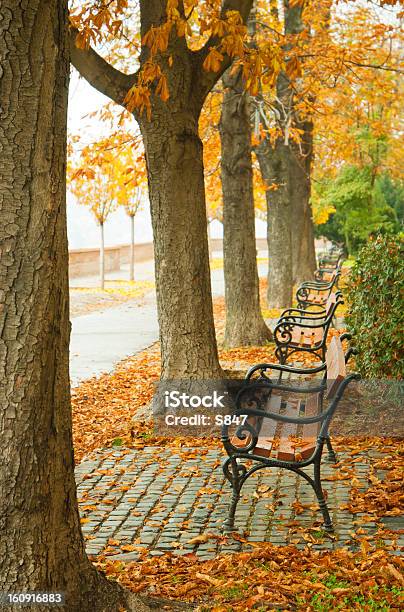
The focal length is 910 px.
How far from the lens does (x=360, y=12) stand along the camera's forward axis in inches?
837

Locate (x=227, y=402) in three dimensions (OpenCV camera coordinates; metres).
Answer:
(0.26, 0.97, 9.15)

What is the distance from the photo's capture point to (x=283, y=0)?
67.8 feet

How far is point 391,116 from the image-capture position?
34.5 meters

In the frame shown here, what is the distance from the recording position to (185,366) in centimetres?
912

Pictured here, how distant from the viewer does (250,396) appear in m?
7.41

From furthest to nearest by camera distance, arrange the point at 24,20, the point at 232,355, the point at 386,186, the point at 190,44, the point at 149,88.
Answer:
the point at 386,186, the point at 190,44, the point at 232,355, the point at 149,88, the point at 24,20

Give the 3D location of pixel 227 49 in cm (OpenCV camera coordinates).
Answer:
(24, -237, 838)

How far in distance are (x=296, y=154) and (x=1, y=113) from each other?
20.3m

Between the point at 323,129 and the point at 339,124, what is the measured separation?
71.1 inches

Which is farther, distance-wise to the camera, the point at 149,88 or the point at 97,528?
the point at 149,88

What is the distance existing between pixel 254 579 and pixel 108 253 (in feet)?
119

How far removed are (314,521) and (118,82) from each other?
4776 millimetres

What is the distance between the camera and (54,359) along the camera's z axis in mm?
4066

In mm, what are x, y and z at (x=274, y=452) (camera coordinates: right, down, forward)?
(609, 1231, 7613)

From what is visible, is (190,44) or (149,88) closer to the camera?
(149,88)

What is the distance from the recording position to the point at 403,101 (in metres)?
28.0

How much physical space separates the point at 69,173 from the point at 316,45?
9.76m

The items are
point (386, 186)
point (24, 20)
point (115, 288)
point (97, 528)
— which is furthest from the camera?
point (386, 186)

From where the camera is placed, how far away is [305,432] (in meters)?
6.23

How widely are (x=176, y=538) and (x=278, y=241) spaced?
1452 centimetres

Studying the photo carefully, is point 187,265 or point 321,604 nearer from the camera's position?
point 321,604

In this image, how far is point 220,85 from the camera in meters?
19.0
